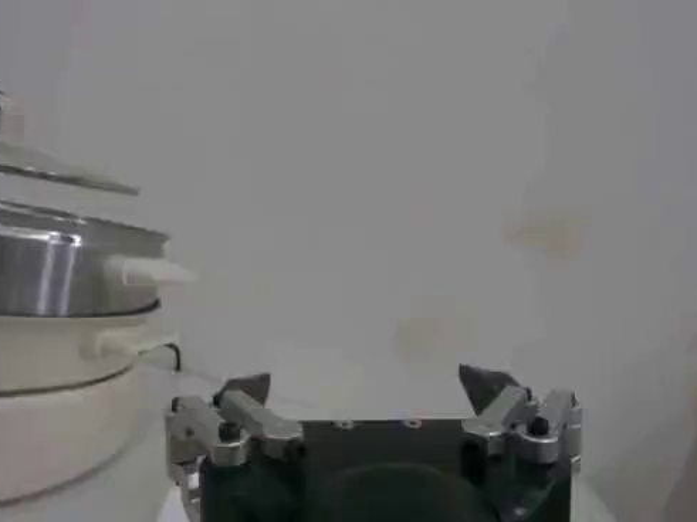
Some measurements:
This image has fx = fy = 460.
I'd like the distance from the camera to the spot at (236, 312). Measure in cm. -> 72.0 centimetres
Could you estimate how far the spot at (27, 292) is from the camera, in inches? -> 12.8 inches
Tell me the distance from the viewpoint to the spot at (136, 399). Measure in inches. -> 18.4 inches
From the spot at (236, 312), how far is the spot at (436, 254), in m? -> 0.318 metres
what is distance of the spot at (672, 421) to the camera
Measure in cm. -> 60.0 centimetres
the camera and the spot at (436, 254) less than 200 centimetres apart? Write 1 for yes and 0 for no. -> 1
